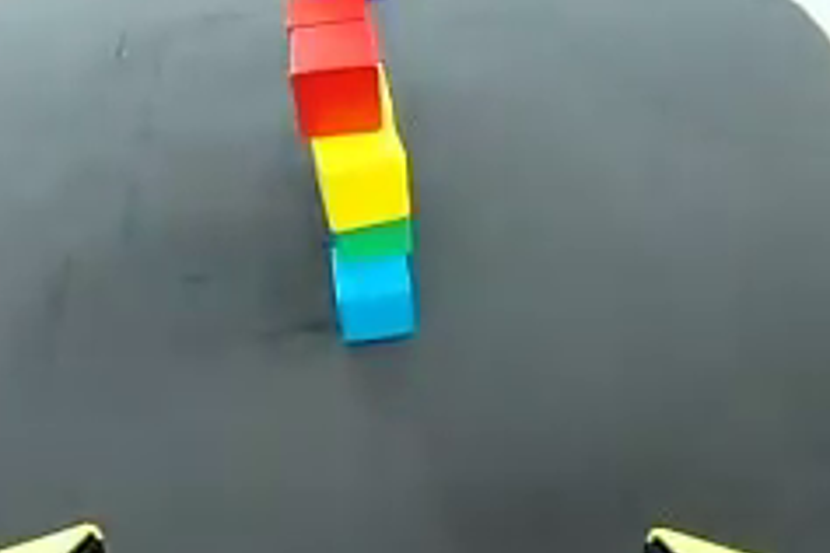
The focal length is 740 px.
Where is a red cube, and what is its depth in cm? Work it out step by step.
Location: (330, 61)
Edge pixels: (294, 84), (380, 73)
Apparent span = sqrt((380 - 294)^2 + (84 - 73)^2) = 87 px
True span ≈ 3.0 cm
Distance = focal length * true span / apparent span = 740 * 3.0 / 87 = 25.5 cm
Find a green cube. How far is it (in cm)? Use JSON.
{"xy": [379, 239], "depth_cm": 28.4}
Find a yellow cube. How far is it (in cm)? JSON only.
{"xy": [362, 166], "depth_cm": 25.4}
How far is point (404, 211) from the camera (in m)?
0.27
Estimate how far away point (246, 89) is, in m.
0.44
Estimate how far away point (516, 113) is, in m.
0.40
